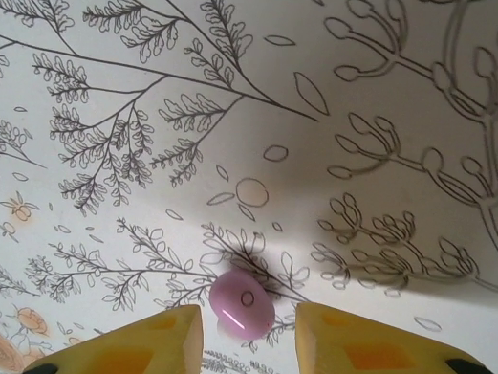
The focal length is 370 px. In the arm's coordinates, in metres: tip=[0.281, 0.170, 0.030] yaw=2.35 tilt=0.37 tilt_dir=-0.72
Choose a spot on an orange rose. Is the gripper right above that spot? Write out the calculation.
Orange rose: pixel (30, 319)
Going straight down, the gripper lands at: (272, 271)
Error right in the picture ≈ -0.121 m
Error up in the picture ≈ -0.067 m
Picture right, in the arm's axes = (cos(yaw), sin(yaw)) = (cos(2.35), sin(2.35)) = (-0.703, 0.711)
Picture up, in the arm's axes = (-sin(yaw), cos(yaw)) = (-0.711, -0.703)
Move = error right × picture right + error up × picture up = -0.121 × (-0.703, 0.711) + (-0.067) × (-0.711, -0.703) = (0.133, -0.039) m
New position = tip + move = (0.281, 0.170) + (0.133, -0.039) = (0.414, 0.131) m
Length of the move = √(0.133² + (-0.039)²) = 0.139 m
Lined up (within 0.02 m)? 0.139 ≥ 0.02, so no
